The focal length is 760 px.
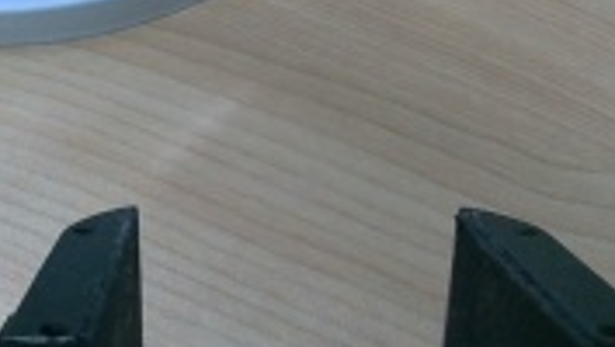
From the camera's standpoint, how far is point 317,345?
6.38 inches

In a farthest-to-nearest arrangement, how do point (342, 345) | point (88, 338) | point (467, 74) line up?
1. point (467, 74)
2. point (342, 345)
3. point (88, 338)

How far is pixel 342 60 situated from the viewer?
0.21 meters

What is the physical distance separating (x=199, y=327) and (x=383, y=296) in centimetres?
4.2

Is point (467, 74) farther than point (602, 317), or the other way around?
point (467, 74)

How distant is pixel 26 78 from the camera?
19.5 cm

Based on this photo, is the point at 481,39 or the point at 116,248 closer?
the point at 116,248

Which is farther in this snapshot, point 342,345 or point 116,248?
point 342,345

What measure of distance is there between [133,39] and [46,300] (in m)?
0.14

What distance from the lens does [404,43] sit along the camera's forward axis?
8.47 inches

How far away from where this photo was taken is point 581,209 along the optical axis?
190mm

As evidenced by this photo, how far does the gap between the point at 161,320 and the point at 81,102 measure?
6.5 cm

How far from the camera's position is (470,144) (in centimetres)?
19.7

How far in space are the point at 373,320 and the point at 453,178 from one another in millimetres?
45

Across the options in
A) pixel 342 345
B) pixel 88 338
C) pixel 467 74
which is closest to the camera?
pixel 88 338

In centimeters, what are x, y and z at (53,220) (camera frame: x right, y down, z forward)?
(-6.0, 1.1, 17.2)

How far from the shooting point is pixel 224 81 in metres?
0.20

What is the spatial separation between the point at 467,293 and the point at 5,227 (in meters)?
0.12

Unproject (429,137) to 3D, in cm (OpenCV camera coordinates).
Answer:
(3.0, -0.9, 19.7)

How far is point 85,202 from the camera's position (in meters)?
0.18

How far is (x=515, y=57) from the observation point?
21.6cm

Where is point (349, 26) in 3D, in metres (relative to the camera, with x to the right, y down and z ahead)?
(0.011, -0.041, 0.216)
